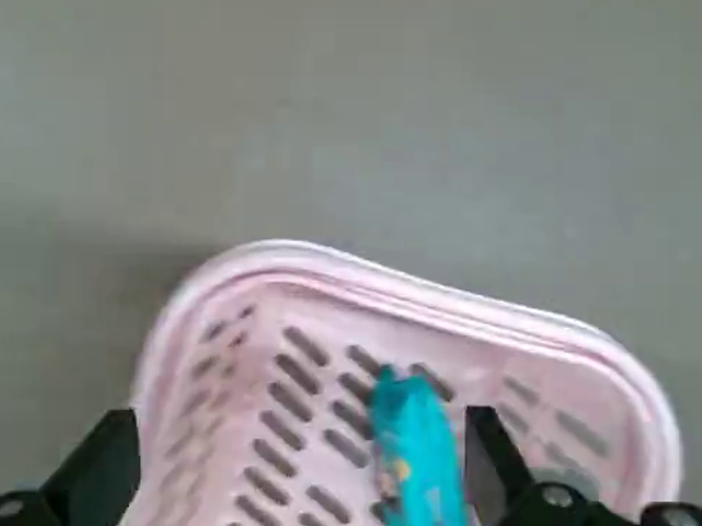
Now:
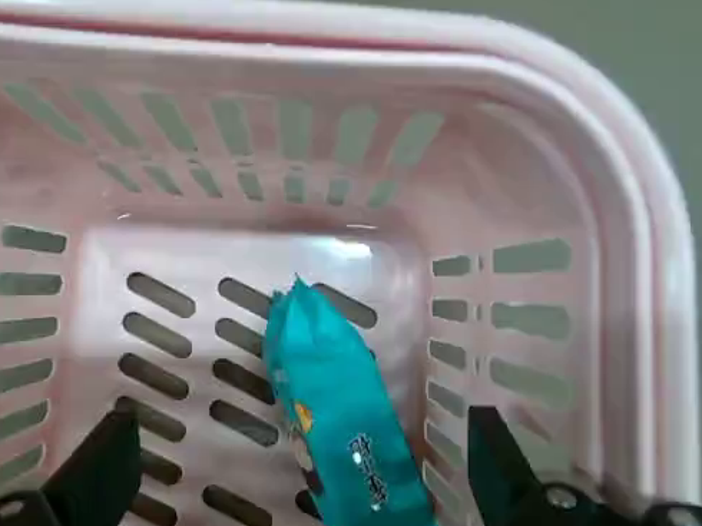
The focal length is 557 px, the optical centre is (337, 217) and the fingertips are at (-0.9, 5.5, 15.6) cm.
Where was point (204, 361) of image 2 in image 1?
[328, 399]
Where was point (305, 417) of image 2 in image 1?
[410, 471]
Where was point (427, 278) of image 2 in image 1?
[497, 380]
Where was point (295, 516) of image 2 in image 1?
[370, 519]
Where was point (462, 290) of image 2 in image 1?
[526, 412]
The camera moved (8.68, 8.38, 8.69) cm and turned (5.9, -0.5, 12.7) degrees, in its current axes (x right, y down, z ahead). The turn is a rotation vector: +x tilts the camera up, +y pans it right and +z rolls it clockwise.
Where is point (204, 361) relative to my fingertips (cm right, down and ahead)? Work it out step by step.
Match in image 1: (328, 399)
Lens distortion: small
Without the rotation = (328, 399) rotated by (-5.9, 0.5, -12.7) degrees = (381, 461)
Shift in x = 381 - 204 = 177 px
Pixels from centre = 381 - 337 = 44 px
Depth = (focal length × move right - pixels from centre × move ahead) / shift = (557 × 8.68 - 44 × 8.69) / 177 = (4834.76 - 382.36) / 177 = 4452.4 / 177 = 25.2 cm
Right of the camera = (x - centre x) × depth / focal length = (204 - 337) × 25.2 / 557 = -6.0 cm
Down from the camera = (y - centre y) × depth / focal length = (361 - 217) × 25.2 / 557 = 6.5 cm
Offset = (right, down, depth) - fingertips = (-6.0, 6.5, 25.2) - (-0.9, 5.5, 15.6) = (-5.1, 1.0, 9.6) cm
Is that point where the fingertips would close? no
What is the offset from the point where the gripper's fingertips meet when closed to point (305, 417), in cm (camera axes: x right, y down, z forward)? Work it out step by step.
Match in image 1: (410, 471)
Lens distortion: small
Without the rotation = (410, 471) rotated by (-5.9, 0.5, -12.7) degrees = (483, 519)
Shift in x = 483 - 305 = 178 px
Pixels from centre = 483 - 337 = 146 px
Depth = (focal length × move right - pixels from centre × move ahead) / shift = (557 × 8.68 - 146 × 8.69) / 178 = (4834.76 - 1268.74) / 178 = 3566.02 / 178 = 20.0 cm
Right of the camera = (x - centre x) × depth / focal length = (305 - 337) × 20.0 / 557 = -1.1 cm
Down from the camera = (y - centre y) × depth / focal length = (417 - 217) × 20.0 / 557 = 7.2 cm
Offset = (right, down, depth) - fingertips = (-1.1, 7.2, 20.0) - (-0.9, 5.5, 15.6) = (-0.2, 1.7, 4.4) cm
Is that point where the fingertips would close? no
